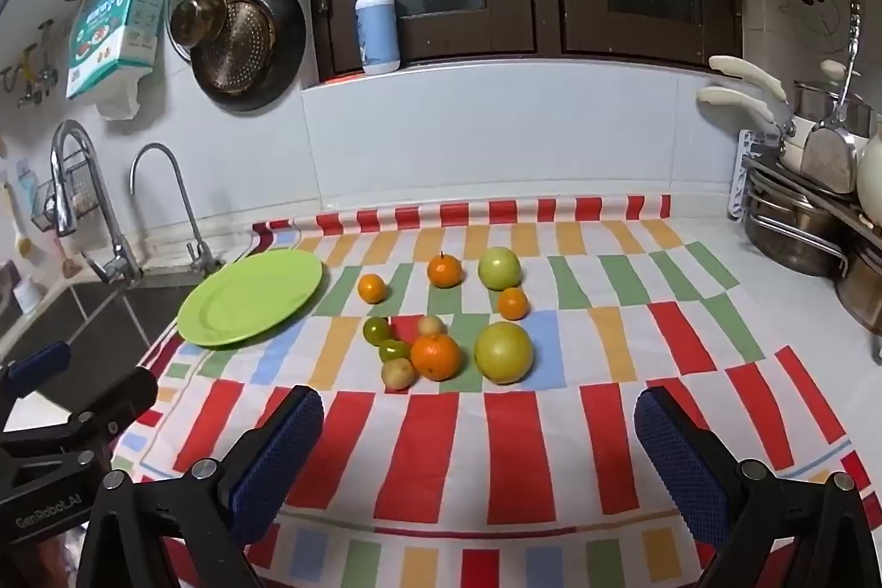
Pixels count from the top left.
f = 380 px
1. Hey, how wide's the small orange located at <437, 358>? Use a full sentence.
The width of the small orange located at <437, 358> is 4.3 cm.
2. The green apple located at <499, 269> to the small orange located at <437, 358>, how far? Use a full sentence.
Taking depth into account, the green apple located at <499, 269> and the small orange located at <437, 358> are 14.6 cm apart.
